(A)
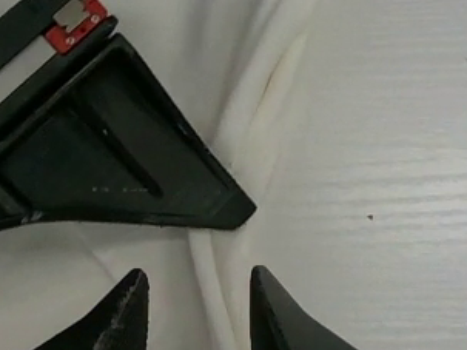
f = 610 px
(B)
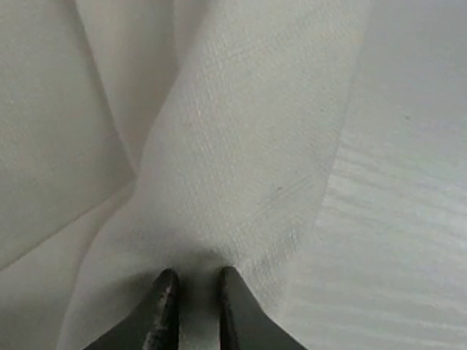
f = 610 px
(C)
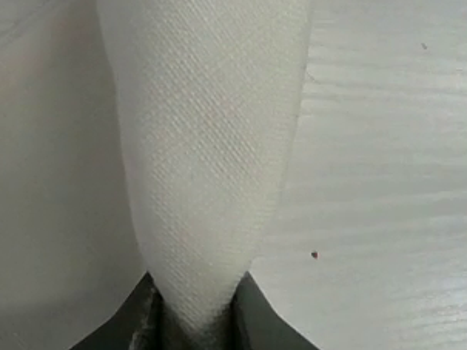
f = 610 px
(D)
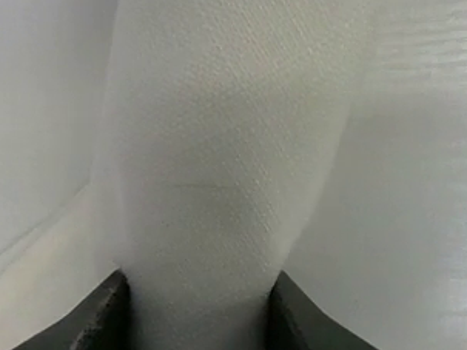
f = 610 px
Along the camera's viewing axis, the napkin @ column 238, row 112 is 0.136 metres out.
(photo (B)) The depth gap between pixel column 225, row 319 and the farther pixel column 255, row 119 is 0.038 metres.
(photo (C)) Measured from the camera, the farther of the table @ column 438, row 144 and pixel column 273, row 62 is the table @ column 438, row 144.
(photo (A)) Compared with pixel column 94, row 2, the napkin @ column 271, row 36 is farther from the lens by 0.071 metres.
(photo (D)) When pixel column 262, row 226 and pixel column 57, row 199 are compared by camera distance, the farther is pixel column 57, row 199.
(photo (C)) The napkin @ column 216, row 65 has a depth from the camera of 0.126 metres.
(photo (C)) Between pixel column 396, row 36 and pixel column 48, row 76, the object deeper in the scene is pixel column 396, row 36.
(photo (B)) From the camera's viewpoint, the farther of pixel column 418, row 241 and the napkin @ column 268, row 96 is pixel column 418, row 241.
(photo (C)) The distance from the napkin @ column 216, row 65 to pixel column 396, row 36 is 0.079 metres.
